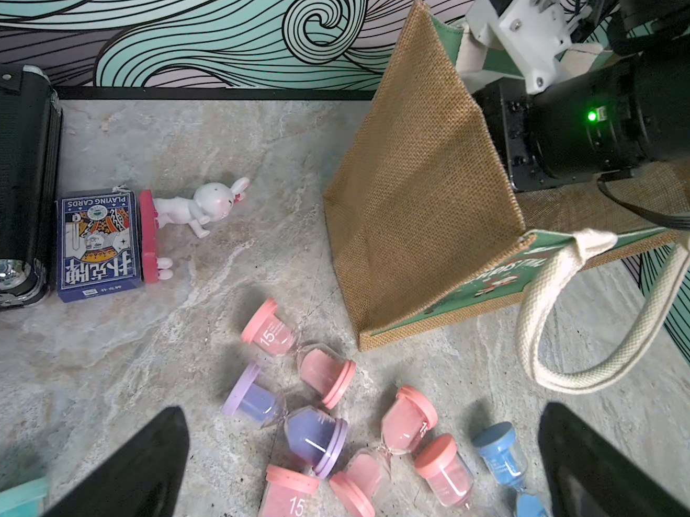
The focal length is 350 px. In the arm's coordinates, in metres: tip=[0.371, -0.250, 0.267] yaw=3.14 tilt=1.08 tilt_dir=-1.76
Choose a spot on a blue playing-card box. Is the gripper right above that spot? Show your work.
Blue playing-card box: at (99, 267)
Going straight down, the gripper lands at: (261, 447)
Gap right in the image: about -0.159 m
Gap up in the image: about 0.123 m
Image right, in the arm's axes = (cos(yaw), sin(yaw)) = (cos(3.14), sin(3.14)) = (-1.000, 0.002)
Image up, in the arm's axes = (-sin(yaw), cos(yaw)) = (-0.002, -1.000)
Move = gap right * image right + gap up * image up = -0.159 * (-1.000, 0.002) + 0.123 * (-0.002, -1.000) = (0.159, -0.123) m
New position = tip + move = (0.371, -0.250) + (0.159, -0.123) = (0.530, -0.373) m
Distance to move = sqrt(0.159^2 + (-0.123)^2) = 0.201 m
Lined up (within 0.02 m)? 0.201 >= 0.02, so no
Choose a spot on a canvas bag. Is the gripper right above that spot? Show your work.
Canvas bag: at (440, 243)
Going straight down, the gripper lands at: (261, 447)
Gap right in the image: about 0.087 m
Gap up in the image: about 0.108 m
Image right, in the arm's axes = (cos(yaw), sin(yaw)) = (cos(3.14), sin(3.14)) = (-1.000, 0.002)
Image up, in the arm's axes = (-sin(yaw), cos(yaw)) = (-0.002, -1.000)
Move = gap right * image right + gap up * image up = 0.087 * (-1.000, 0.002) + 0.108 * (-0.002, -1.000) = (-0.087, -0.108) m
New position = tip + move = (0.371, -0.250) + (-0.087, -0.108) = (0.284, -0.358) m
Distance to move = sqrt((-0.087)^2 + (-0.108)^2) = 0.139 m
Lined up (within 0.02 m)? 0.139 >= 0.02, so no
